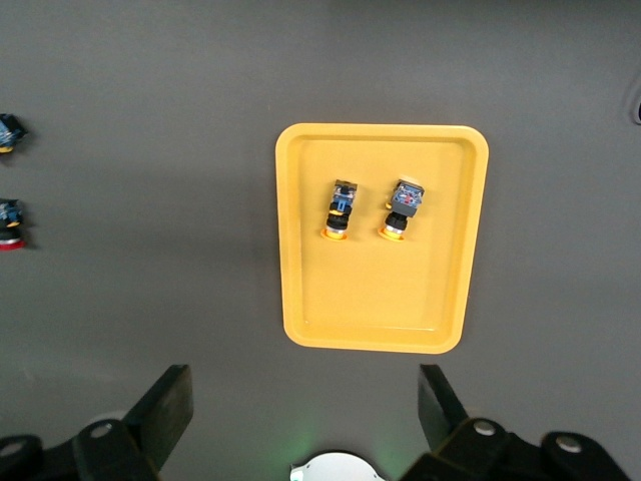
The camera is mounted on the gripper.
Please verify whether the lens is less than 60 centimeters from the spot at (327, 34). yes
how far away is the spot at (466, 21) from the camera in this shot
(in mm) around 448 millimeters
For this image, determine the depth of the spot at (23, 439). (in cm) around 10.2 centimeters
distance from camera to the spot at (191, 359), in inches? around 26.5 inches
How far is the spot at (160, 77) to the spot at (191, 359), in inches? around 17.8 inches
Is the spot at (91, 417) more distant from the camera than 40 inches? no
